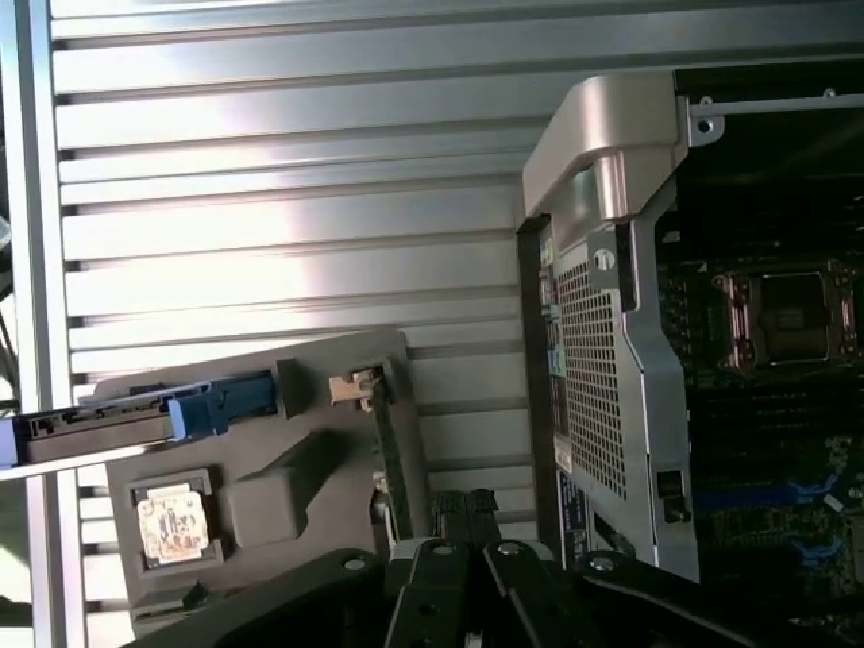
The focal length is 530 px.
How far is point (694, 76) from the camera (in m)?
0.208
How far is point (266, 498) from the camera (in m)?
0.228
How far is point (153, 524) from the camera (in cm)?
34.8
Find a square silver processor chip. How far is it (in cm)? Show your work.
Location: (172, 519)
Opposite edges: (167, 487), (178, 560)
Apparent size = √((178 − 167)² + (560 − 487)²) = 74 px
True size ≈ 4.9 cm
Depth = focal length × true size ÷ apparent size = 530 × 4.9 ÷ 74 = 35.1 cm
